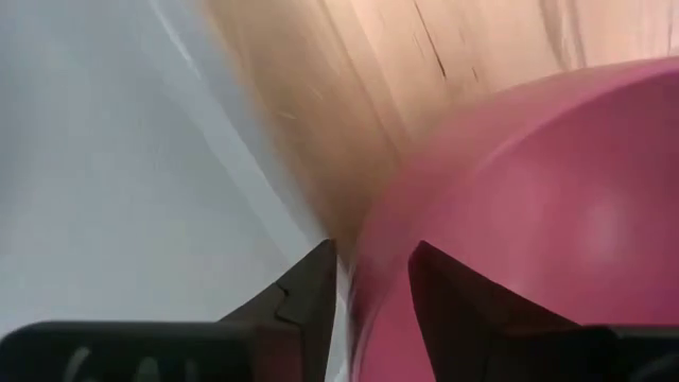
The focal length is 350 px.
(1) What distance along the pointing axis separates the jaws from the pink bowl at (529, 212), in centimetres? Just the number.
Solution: 3.6
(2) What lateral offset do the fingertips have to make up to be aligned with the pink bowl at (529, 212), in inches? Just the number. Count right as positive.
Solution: 2.7
